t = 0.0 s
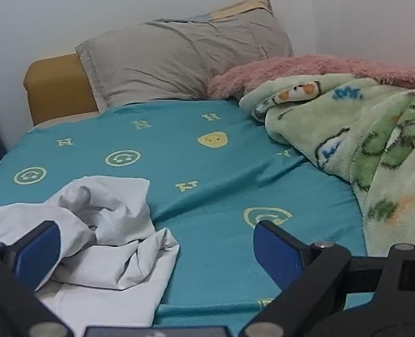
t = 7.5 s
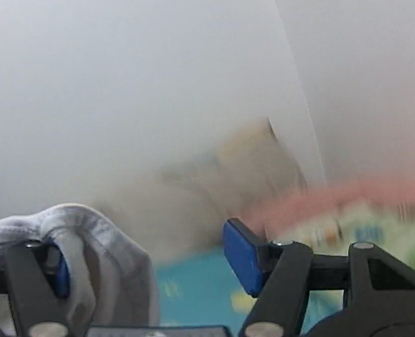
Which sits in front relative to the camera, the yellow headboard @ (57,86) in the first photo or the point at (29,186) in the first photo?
point at (29,186) in the first photo
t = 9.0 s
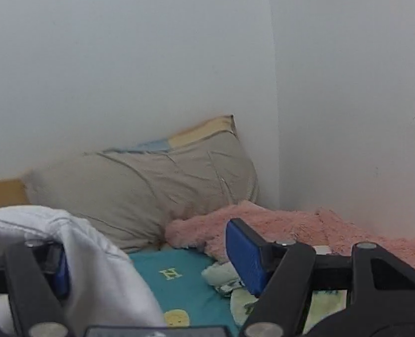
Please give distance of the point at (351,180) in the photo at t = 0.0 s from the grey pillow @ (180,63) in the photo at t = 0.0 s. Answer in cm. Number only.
71.2
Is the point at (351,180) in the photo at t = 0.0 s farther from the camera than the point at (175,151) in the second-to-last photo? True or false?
false
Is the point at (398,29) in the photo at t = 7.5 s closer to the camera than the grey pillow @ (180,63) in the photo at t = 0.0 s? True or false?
true
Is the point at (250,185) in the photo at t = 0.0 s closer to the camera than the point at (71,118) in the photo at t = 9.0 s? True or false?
true
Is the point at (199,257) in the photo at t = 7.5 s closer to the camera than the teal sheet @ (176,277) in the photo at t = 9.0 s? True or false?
false
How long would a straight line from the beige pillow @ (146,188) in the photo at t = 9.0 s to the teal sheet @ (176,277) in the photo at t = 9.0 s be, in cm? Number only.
28.3
